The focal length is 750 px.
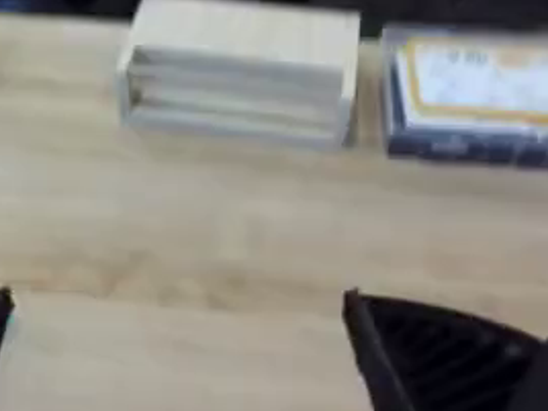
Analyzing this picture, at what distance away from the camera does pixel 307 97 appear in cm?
60.9

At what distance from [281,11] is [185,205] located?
0.20 m

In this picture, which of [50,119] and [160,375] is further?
[50,119]

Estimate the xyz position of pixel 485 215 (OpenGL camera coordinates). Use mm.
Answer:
(152, -8, -573)

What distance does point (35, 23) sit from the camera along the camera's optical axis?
686mm

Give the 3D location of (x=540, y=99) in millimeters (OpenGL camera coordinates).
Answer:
(201, 81, -610)

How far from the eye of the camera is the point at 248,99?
0.62m

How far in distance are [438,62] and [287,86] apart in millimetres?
126

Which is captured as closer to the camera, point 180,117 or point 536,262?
point 536,262

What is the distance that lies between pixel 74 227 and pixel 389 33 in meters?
0.32

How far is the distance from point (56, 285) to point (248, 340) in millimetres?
135

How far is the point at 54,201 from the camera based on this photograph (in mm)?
542

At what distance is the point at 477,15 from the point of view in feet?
7.38

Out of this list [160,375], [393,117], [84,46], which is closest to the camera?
[160,375]

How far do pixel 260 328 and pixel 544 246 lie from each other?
0.709 feet

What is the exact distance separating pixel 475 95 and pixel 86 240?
31.8cm

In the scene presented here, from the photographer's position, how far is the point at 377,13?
2.22m

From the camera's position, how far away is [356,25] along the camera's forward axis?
631 millimetres

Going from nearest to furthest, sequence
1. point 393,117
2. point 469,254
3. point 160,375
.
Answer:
point 160,375
point 469,254
point 393,117

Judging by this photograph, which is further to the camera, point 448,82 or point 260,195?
point 448,82

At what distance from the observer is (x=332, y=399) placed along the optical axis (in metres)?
0.46

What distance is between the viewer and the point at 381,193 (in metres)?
0.58

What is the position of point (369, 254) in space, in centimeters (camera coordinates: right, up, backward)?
(6.5, -3.5, -53.8)
